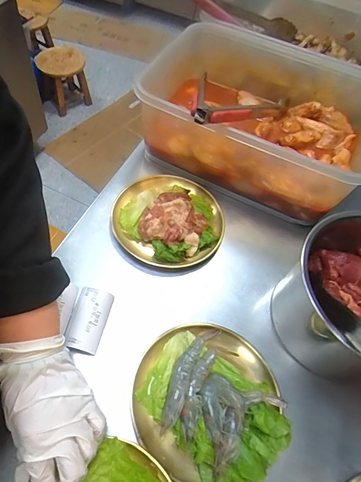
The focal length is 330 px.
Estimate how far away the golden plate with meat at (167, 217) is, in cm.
48.9
